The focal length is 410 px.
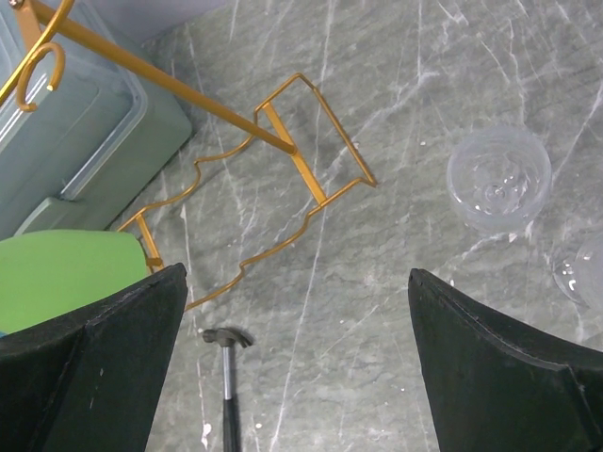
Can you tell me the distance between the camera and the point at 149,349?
117 mm

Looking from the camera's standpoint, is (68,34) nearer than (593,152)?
Yes

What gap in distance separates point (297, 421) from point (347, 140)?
0.34 m

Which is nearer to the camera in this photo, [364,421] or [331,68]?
[364,421]

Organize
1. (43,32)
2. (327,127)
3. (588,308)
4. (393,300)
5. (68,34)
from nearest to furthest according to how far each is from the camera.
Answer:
(43,32) → (68,34) → (588,308) → (393,300) → (327,127)

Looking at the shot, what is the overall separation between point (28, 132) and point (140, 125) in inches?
4.46

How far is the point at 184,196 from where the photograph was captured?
1.910 ft

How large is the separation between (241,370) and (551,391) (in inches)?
19.69

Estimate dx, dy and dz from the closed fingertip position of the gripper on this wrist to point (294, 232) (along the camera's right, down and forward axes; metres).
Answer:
(-0.006, -0.011, 0.354)

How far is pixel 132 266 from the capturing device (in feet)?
1.07

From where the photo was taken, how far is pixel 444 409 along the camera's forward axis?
0.353ft

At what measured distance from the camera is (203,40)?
23.22 inches

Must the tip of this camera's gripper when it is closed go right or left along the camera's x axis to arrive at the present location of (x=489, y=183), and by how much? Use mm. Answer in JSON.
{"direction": "right", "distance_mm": 121}

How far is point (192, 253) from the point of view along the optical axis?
568 mm

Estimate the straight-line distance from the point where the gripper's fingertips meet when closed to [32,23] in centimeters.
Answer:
18.1

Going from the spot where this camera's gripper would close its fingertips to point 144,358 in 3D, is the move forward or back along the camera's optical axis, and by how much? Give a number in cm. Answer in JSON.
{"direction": "back", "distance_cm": 3.5}

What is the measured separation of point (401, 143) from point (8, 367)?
435 millimetres

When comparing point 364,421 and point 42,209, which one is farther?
point 42,209

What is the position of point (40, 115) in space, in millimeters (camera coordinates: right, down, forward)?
(-274, -116, 431)

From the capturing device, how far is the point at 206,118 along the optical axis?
1.887 ft

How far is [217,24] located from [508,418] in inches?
24.49

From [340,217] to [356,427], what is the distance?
0.23 m

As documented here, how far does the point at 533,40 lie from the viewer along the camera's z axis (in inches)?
15.89

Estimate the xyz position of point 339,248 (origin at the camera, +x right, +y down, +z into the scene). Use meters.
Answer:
(0.045, 0.026, 0.476)

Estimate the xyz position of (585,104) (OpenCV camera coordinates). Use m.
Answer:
(0.271, -0.116, 0.380)

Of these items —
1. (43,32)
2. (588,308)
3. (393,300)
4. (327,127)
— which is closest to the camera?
(43,32)

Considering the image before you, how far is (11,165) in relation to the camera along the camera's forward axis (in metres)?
0.46
